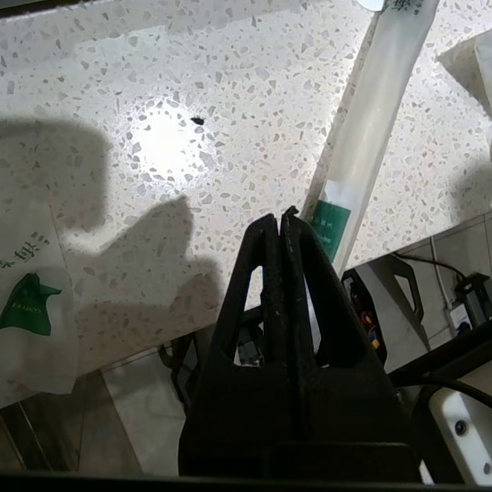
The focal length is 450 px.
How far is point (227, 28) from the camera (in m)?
0.210
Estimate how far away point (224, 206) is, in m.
0.224
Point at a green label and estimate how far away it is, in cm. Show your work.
Location: (24, 315)
Edges: (7, 301), (48, 319)
Span in pixels = sqrt((48 - 7)^2 + (319 - 301)^2) = 45 px
True span: about 1.8 cm
Distance = focal length * true span / span in pixels = 450 * 1.8 / 45 = 18.0 cm
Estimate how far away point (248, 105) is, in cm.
21.8
